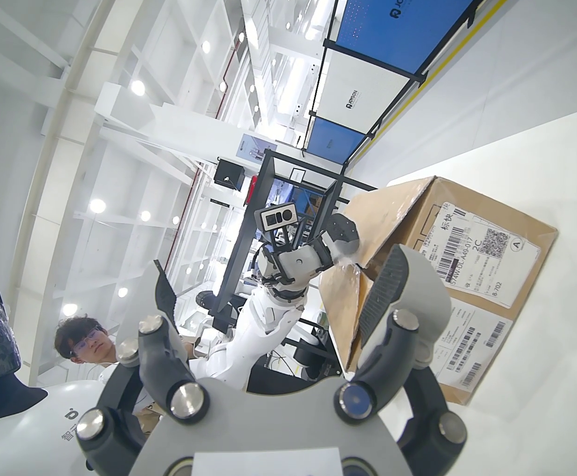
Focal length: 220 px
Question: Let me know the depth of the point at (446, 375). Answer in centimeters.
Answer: 25.6 cm.

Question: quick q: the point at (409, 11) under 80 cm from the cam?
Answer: Nope.

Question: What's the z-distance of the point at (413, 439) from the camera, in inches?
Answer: 2.6 in.

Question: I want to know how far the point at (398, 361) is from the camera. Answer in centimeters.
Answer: 6.5 cm.

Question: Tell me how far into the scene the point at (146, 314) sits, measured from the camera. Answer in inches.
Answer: 3.2 in.

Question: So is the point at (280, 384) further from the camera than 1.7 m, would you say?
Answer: Nope.

